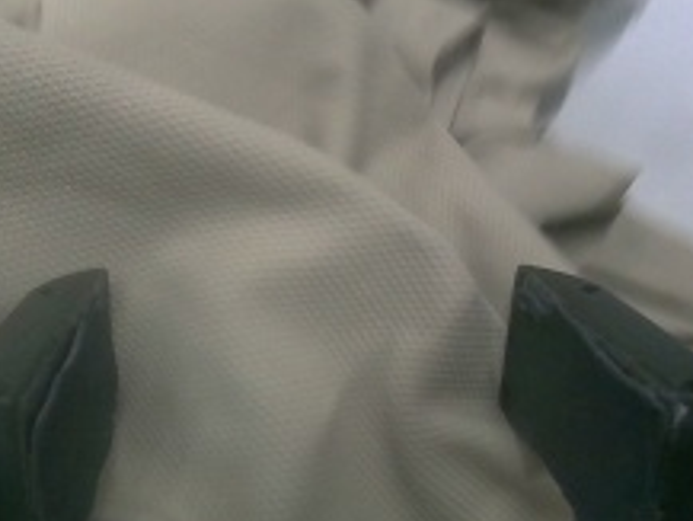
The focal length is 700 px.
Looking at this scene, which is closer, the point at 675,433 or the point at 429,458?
the point at 675,433

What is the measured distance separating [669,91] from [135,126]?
18.0cm

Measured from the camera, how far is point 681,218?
200mm

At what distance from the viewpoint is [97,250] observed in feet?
0.386

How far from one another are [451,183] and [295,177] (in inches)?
2.44

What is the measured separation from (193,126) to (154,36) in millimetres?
49

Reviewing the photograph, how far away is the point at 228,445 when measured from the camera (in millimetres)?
110

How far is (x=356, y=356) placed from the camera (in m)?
0.118

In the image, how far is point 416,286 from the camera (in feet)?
0.388

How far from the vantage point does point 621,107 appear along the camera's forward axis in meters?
0.219

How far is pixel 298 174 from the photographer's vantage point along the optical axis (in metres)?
0.118

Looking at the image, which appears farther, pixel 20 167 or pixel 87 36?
pixel 87 36

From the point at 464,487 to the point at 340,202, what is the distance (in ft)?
0.169

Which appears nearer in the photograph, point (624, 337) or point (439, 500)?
point (624, 337)

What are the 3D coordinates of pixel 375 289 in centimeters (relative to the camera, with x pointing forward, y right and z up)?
(11.7, 0.4, -0.5)

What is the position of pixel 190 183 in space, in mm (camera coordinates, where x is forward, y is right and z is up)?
(115, -26, 13)

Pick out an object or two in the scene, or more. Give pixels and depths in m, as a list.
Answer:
- cloth [237, 180]: 0.116 m

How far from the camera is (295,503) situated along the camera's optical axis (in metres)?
0.108
